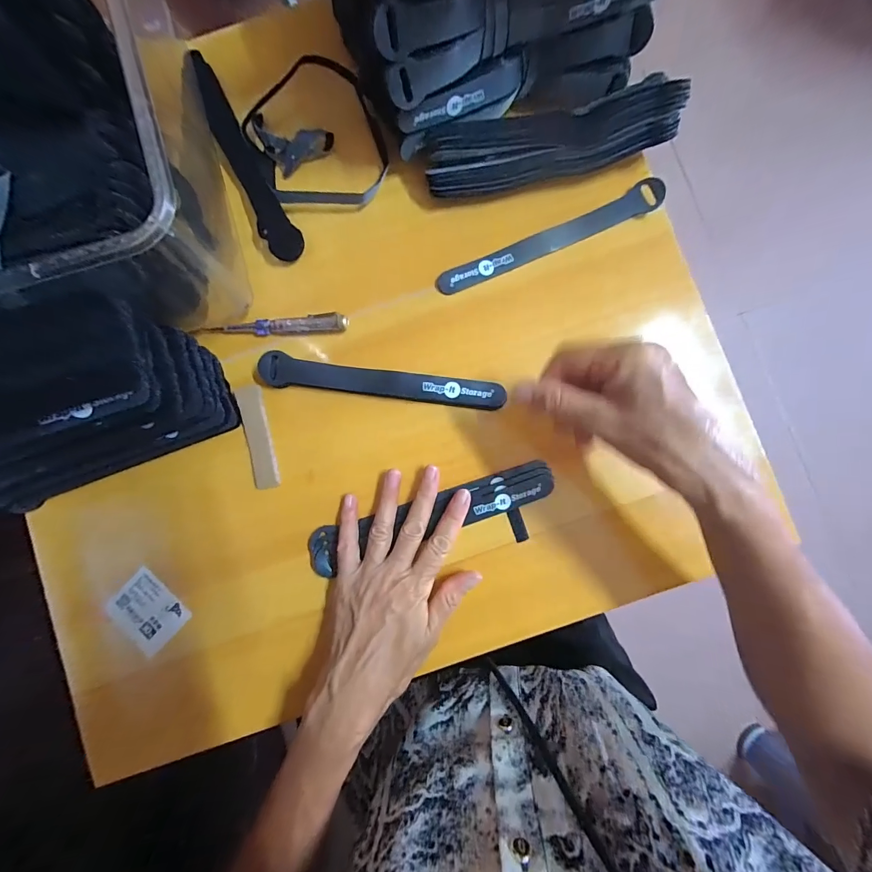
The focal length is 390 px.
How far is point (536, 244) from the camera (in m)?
0.324
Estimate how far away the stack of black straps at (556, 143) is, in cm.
31.5
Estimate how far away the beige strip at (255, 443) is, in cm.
32.4
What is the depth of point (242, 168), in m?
0.332
